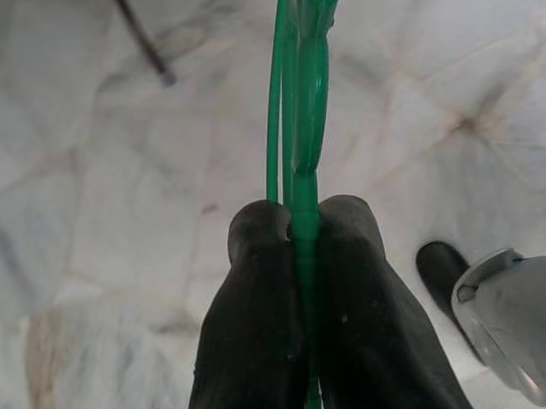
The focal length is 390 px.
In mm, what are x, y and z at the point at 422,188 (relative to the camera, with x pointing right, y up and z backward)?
(237, 24, -616)

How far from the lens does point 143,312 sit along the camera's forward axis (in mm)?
783

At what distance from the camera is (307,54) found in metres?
0.070

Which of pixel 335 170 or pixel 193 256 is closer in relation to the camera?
pixel 335 170

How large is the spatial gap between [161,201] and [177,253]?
0.364 feet

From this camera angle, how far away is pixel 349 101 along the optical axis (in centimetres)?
65.7

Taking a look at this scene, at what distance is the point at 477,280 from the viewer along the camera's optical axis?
1.123 ft

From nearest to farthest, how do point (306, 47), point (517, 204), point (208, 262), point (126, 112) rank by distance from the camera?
point (306, 47) < point (517, 204) < point (208, 262) < point (126, 112)

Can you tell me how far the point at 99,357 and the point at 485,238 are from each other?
77.1cm

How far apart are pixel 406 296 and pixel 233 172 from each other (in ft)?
2.205

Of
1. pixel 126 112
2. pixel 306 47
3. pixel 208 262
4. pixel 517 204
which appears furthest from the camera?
pixel 126 112

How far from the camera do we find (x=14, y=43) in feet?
3.093

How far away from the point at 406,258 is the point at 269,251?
0.591 metres

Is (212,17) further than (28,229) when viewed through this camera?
No

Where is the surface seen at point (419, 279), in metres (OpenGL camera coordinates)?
(0.230, -0.117, -0.611)

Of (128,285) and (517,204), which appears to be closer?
(517,204)

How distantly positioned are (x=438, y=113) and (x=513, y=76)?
0.115m

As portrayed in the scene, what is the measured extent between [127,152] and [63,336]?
17.13 inches

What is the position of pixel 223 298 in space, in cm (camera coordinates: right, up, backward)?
(-0.9, -1.7, -6.8)

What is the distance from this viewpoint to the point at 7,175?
3.061 ft

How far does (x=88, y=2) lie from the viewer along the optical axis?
872mm

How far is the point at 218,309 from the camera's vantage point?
6.7 cm

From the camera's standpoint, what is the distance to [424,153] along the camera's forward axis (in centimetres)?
61.7
